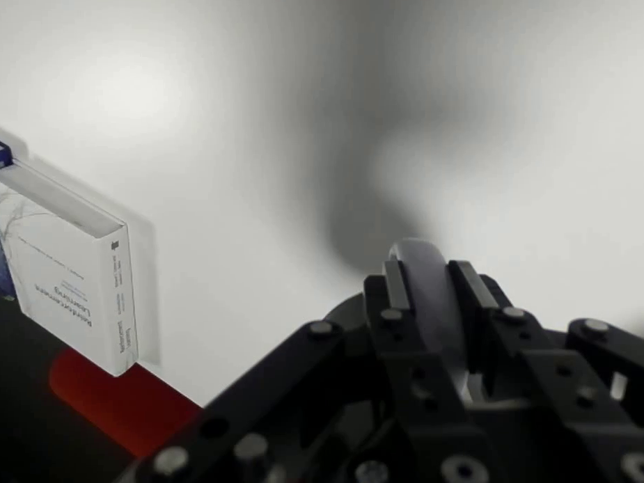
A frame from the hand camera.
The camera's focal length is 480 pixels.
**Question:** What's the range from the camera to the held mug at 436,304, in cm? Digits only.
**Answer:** 15.0

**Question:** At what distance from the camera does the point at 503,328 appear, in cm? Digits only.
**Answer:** 11.9

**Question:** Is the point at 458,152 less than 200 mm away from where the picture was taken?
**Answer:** no

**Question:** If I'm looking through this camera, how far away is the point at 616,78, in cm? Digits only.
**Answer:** 23.6

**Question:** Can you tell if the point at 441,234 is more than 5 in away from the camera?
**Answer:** yes

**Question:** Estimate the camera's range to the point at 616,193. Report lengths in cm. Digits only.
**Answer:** 26.2

